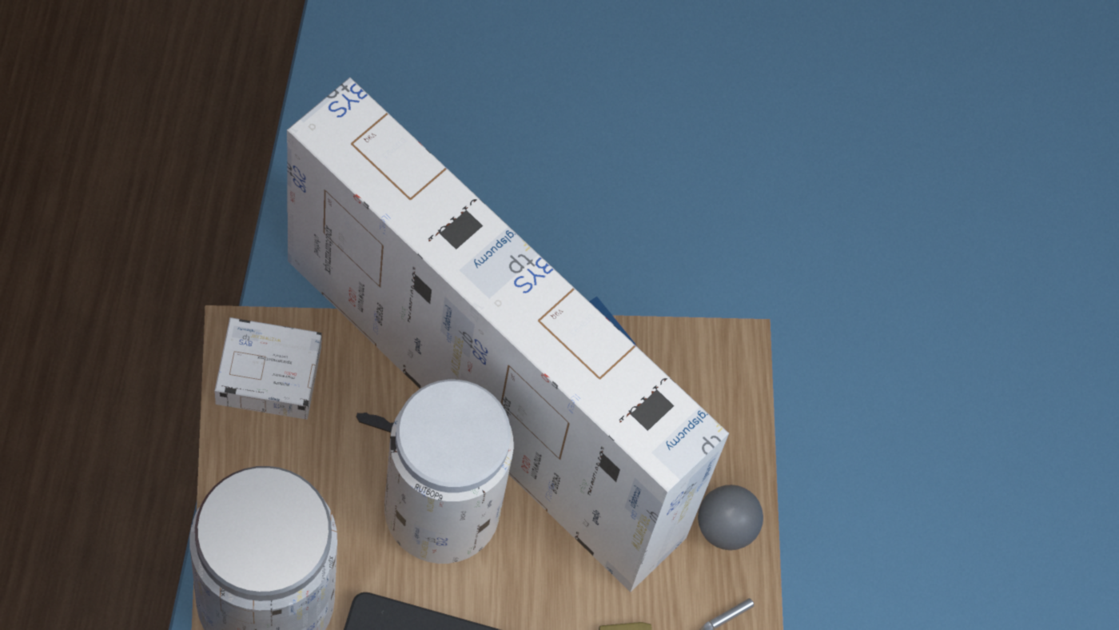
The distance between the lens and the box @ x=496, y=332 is 5.5 ft.
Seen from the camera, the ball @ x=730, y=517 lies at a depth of 6.0 ft.
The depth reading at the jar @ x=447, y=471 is 5.6 ft.
